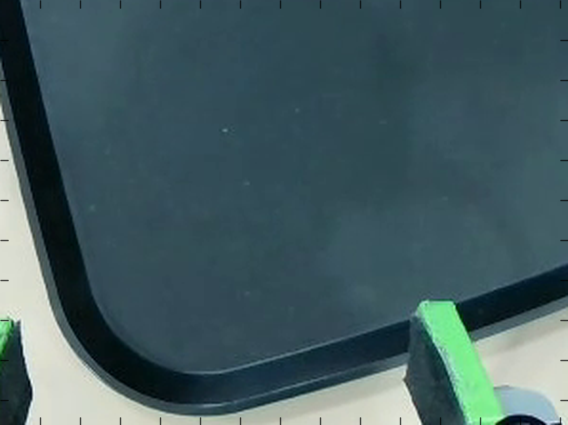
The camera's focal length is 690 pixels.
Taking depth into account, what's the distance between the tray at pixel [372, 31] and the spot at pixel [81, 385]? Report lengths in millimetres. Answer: 188
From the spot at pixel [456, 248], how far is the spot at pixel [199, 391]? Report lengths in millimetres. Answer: 115
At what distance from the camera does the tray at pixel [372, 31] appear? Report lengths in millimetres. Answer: 270
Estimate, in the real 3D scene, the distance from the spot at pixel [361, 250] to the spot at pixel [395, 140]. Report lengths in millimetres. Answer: 45
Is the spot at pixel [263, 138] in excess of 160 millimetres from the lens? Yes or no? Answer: Yes
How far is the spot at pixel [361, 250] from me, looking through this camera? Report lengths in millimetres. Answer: 269
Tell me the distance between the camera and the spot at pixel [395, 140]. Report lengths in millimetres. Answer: 270
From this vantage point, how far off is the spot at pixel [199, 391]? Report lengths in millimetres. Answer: 262
